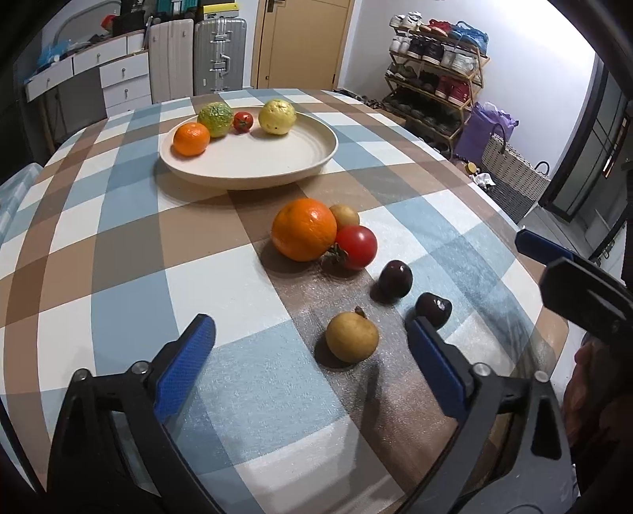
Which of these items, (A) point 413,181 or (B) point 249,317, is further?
(A) point 413,181

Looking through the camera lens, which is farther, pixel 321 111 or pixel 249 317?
pixel 321 111

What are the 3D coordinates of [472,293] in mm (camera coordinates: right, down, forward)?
(139, 39, 172)

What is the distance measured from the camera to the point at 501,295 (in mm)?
175

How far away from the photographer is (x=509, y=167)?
728mm

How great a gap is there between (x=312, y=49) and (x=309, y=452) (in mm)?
2680

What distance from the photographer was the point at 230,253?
0.543ft

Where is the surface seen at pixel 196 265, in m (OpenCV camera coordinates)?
(-0.077, 0.012, 0.154)

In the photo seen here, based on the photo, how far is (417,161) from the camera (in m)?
0.32

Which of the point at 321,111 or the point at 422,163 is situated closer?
the point at 422,163

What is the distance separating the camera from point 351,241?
15.3 centimetres

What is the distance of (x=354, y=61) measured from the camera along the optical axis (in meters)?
1.97

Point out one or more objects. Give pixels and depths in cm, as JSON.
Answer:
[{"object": "red tomato", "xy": [356, 247], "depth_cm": 15.3}, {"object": "green fruit", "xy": [215, 114], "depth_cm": 24.2}, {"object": "little tomato", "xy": [242, 121], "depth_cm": 27.6}, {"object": "yellow fruit", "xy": [277, 116], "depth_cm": 26.2}, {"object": "brown round fruit", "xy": [351, 336], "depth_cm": 11.4}, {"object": "cream plate", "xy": [309, 158], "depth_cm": 26.2}]

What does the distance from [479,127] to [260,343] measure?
4.889 feet

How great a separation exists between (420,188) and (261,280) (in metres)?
0.22

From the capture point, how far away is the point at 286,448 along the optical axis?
9.0 centimetres

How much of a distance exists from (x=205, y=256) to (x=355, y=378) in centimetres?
12.6

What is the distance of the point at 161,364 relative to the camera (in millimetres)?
64
